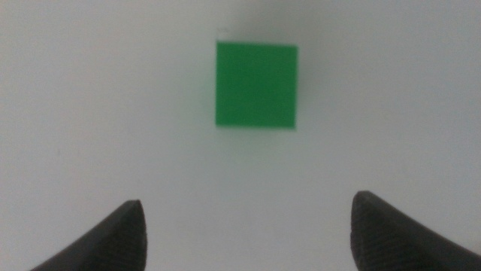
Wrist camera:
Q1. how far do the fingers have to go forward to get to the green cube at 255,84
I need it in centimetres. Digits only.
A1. 9.5

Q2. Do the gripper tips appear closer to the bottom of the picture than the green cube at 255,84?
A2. yes

